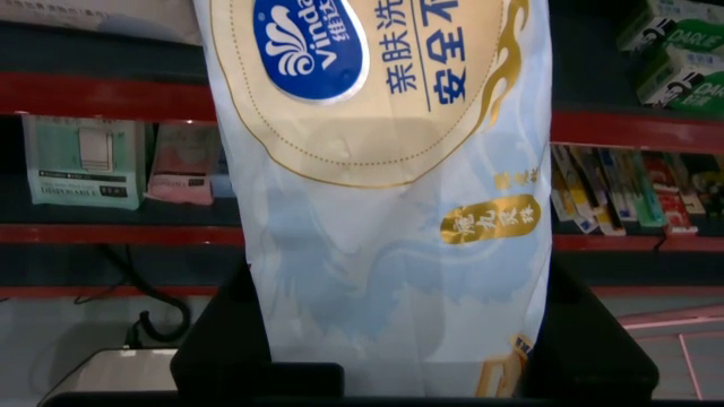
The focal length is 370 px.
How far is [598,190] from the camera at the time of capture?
2.710 ft

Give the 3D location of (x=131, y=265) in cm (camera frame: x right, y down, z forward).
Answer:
(-62.0, 16.4, 101.5)

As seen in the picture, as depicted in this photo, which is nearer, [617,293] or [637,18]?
[637,18]

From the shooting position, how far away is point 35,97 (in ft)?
1.062

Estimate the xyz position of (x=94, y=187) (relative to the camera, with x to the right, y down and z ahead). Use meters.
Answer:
(-0.474, -0.033, 0.665)

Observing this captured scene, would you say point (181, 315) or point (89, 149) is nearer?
point (89, 149)

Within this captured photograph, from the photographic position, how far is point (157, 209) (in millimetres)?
699

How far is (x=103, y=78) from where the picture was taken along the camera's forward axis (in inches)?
12.50

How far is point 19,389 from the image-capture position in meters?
0.969

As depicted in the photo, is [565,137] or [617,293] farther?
[617,293]

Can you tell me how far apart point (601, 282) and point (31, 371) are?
5.429 feet

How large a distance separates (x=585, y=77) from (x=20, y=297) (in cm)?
138.1

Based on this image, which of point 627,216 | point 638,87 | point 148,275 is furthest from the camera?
point 148,275

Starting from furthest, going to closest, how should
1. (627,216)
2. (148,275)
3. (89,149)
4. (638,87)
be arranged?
(148,275)
(627,216)
(89,149)
(638,87)

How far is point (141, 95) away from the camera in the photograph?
1.081 feet

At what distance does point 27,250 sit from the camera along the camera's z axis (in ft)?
3.170

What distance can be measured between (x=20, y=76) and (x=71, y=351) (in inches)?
38.80

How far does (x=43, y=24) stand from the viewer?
31.0 cm

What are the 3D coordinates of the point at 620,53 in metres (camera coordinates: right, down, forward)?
(0.301, -0.175, 0.420)

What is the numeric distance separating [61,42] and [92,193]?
43.0 centimetres

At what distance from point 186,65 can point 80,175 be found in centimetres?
47.5

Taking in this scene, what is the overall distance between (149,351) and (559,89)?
107.9 centimetres

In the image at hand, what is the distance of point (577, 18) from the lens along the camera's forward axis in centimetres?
43.2
